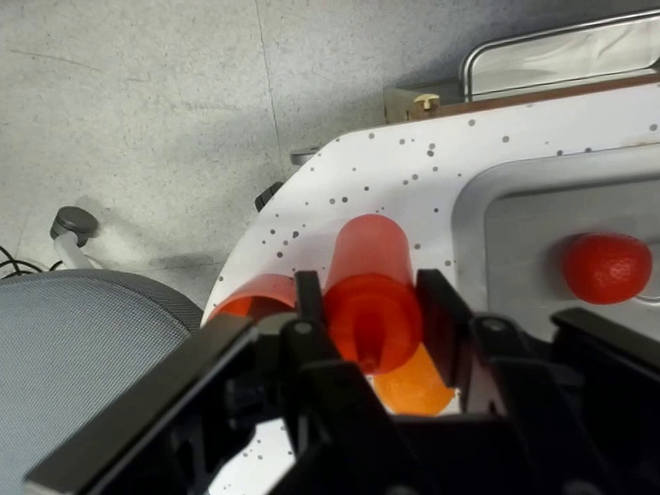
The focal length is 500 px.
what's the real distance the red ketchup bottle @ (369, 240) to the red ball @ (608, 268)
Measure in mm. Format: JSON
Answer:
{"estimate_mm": 180}
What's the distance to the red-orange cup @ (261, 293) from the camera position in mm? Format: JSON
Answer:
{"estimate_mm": 238}
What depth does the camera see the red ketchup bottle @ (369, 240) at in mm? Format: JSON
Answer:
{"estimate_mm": 184}
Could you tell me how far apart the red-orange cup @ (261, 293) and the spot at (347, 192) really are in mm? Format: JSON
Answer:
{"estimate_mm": 68}
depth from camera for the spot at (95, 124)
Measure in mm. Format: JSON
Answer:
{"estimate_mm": 838}
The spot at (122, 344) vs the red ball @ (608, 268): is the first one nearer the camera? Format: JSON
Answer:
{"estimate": false}
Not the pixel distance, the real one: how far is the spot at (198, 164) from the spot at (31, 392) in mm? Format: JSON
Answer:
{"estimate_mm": 501}
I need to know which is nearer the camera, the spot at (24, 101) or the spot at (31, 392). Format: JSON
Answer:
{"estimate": "spot at (31, 392)"}
